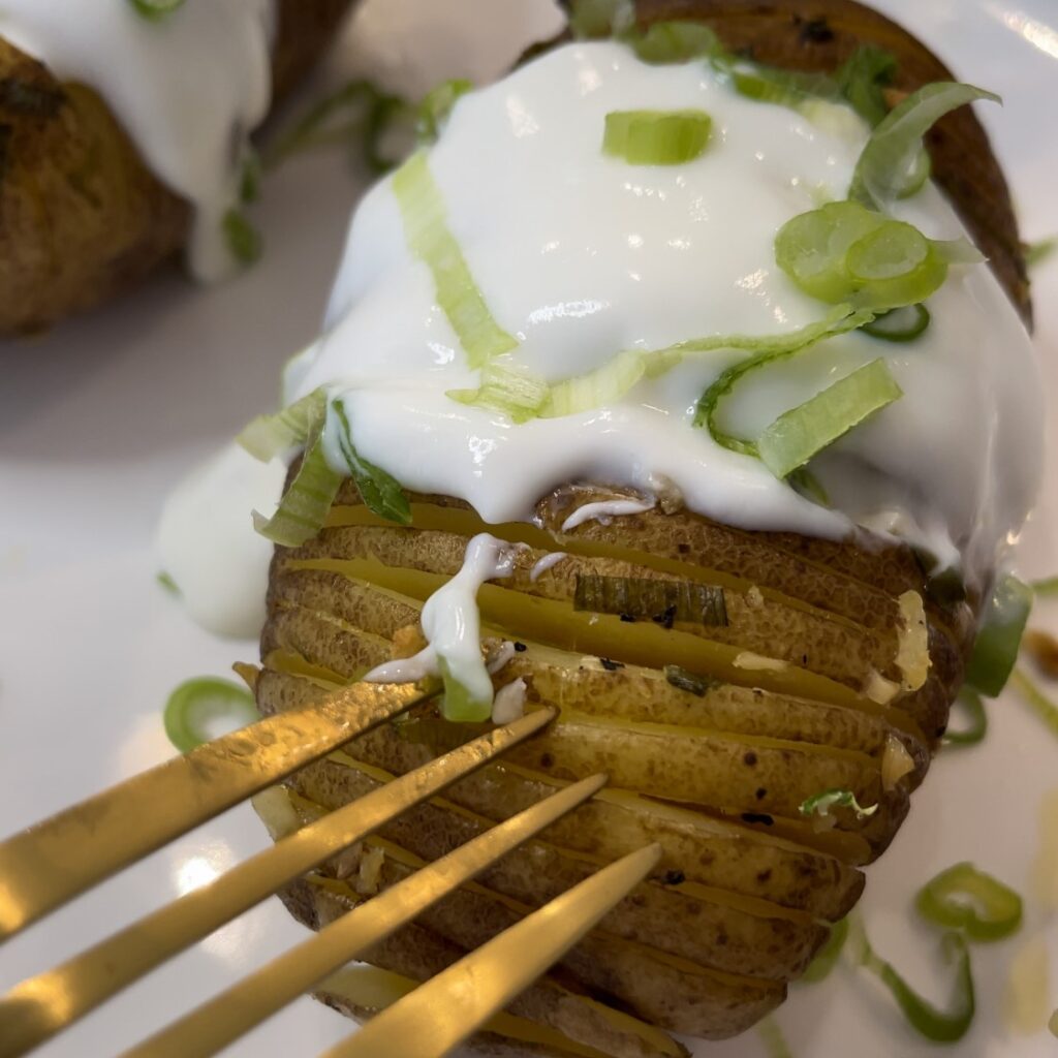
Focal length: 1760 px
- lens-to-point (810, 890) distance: 5 inches
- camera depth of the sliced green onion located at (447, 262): 6 inches
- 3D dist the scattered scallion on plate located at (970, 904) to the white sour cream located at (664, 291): 2 inches
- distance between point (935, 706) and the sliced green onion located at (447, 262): 2 inches
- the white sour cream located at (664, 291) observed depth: 5 inches
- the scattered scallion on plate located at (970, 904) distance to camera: 6 inches
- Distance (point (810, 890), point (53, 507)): 3 inches
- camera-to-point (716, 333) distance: 5 inches
